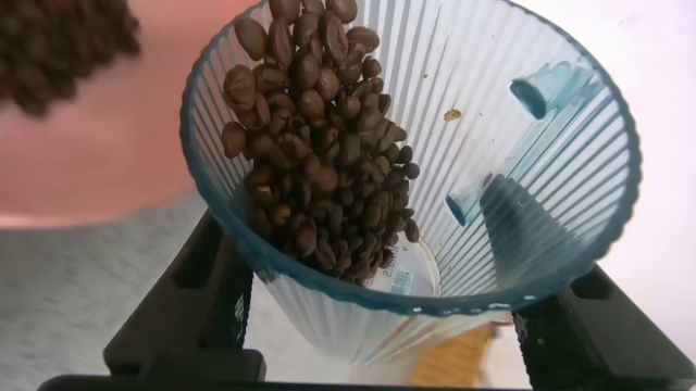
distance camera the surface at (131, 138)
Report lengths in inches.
About 5.1 inches
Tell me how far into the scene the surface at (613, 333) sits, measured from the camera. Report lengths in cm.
About 7.2 centimetres
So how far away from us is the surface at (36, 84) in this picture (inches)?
About 4.8 inches
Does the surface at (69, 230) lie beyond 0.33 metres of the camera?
No
